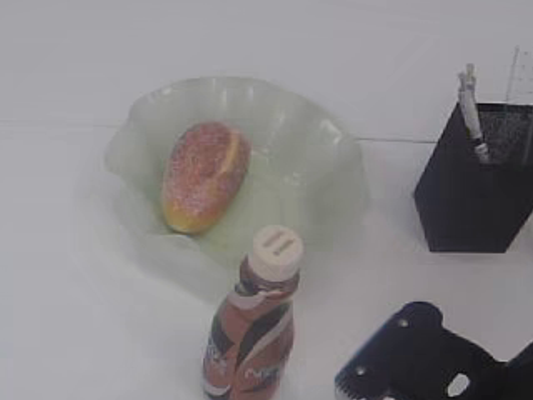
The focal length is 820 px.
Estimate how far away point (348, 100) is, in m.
0.82
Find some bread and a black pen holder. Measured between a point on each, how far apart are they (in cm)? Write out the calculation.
Bread: pixel (205, 172), depth ≈ 65.9 cm
Black pen holder: pixel (477, 205), depth ≈ 66.9 cm
Offset in the image plane ≈ 22.2 cm
Depth offset = 66.9 - 65.9 = 1.0 cm
Total distance = √(offset in the image plane² + depth offset²) = √(22.2² + 1.0²) = 22.2 cm
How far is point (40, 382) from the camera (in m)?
0.59
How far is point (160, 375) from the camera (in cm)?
61.0
